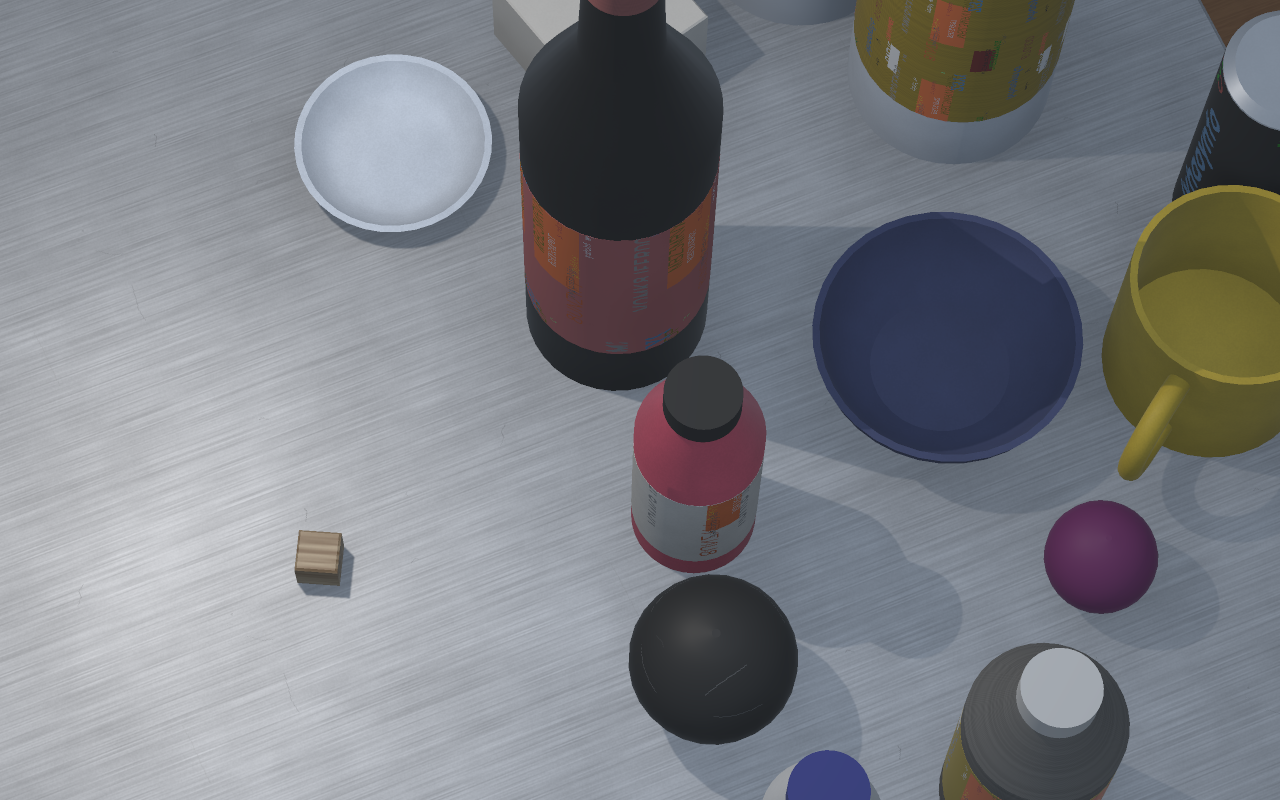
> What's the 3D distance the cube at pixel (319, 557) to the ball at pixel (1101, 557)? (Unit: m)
0.31
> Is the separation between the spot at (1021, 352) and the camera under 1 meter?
No.
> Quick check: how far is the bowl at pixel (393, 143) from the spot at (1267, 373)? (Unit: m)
0.38
